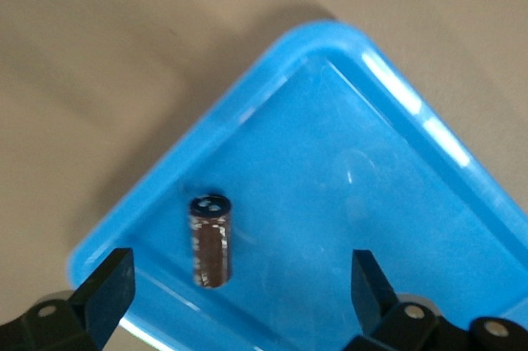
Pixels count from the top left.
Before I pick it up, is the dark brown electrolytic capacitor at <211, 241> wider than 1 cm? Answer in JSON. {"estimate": true}
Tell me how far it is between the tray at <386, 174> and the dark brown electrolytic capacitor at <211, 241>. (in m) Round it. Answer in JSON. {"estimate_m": 0.13}
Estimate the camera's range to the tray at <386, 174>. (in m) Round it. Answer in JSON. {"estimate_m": 0.26}
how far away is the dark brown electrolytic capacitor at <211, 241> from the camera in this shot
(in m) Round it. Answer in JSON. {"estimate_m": 0.25}
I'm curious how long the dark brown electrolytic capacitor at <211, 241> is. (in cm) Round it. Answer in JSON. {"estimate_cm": 7}
